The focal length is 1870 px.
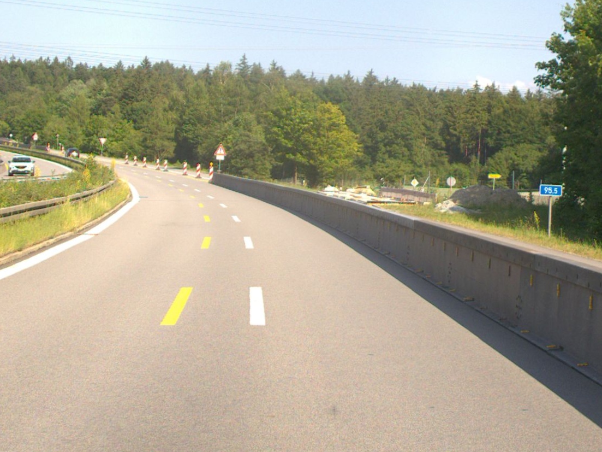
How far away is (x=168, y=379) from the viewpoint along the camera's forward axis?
1355 centimetres

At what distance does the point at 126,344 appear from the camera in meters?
16.3

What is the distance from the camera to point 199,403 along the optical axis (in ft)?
40.2

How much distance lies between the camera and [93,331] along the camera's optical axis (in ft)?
57.1

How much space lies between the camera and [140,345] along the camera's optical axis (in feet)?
53.3

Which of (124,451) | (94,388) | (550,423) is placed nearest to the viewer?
(124,451)

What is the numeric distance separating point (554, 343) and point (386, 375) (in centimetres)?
277

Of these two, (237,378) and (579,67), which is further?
(579,67)

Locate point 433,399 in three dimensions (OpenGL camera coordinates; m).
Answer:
(0.88, -1.14, -12.43)

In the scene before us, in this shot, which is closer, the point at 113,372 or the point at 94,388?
the point at 94,388

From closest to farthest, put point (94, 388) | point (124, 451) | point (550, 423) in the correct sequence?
1. point (124, 451)
2. point (550, 423)
3. point (94, 388)

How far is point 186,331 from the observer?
17463 mm

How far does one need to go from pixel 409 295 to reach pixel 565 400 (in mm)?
9903

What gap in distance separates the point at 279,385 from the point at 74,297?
9079mm

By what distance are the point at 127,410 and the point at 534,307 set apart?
23.1 feet

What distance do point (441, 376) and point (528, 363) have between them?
3.75 ft

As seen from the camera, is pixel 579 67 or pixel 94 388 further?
pixel 579 67

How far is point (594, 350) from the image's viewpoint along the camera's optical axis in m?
14.6

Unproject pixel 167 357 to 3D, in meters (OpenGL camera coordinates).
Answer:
(-1.08, -1.06, -15.16)

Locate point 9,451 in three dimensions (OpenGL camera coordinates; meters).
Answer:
(-1.58, -1.21, -10.16)

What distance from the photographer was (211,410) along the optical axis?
39.0ft

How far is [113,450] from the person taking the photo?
10.2m

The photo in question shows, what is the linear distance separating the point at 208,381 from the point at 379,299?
8.24 meters
